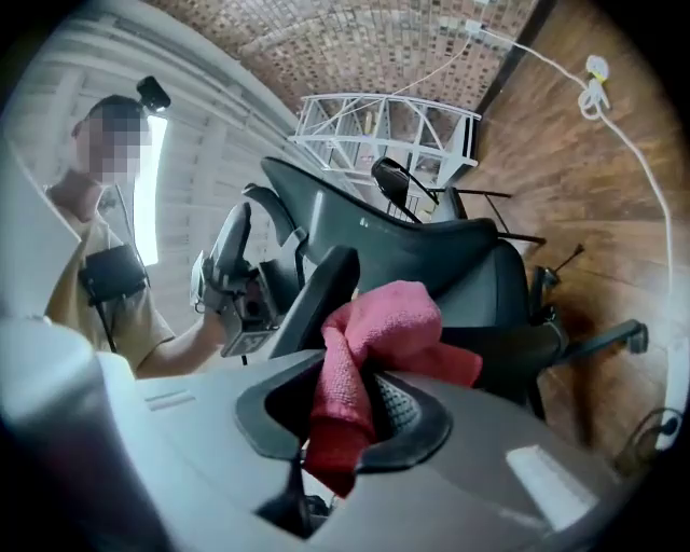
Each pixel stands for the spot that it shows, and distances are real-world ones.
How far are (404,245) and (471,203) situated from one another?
4.554 feet

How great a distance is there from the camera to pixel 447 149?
5.069ft

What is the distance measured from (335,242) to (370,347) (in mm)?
426

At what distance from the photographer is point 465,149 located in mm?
1103

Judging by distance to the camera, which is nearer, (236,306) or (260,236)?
(236,306)

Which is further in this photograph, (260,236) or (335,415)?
(260,236)

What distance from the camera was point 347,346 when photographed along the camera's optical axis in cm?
9.3

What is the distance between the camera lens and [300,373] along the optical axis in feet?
0.231

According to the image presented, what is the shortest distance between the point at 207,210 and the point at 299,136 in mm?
1355

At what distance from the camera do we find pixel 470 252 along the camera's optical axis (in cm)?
26.8

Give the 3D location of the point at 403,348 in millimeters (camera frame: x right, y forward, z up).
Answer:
(36, 91, -48)

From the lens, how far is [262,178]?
245.2 cm

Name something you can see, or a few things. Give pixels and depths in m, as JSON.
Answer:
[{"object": "cloth", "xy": [389, 317], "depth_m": 0.093}, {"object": "armrest bar", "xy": [325, 290], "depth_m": 0.119}]

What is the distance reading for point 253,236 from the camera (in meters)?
2.729

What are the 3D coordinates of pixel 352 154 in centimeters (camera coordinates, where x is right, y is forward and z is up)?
(9.4, 195.0, 159.2)

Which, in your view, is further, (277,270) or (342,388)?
(277,270)

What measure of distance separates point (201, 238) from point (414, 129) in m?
2.983

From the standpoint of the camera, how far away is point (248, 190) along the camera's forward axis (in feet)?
1.476
